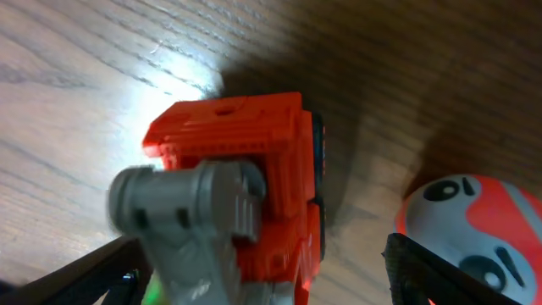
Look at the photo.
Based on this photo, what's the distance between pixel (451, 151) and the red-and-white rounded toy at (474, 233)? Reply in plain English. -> Roughly 4.7 cm.
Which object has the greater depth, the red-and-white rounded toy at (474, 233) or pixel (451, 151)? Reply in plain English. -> That would be pixel (451, 151).
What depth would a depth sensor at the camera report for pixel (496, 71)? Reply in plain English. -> Roughly 10.8 cm from the viewpoint.
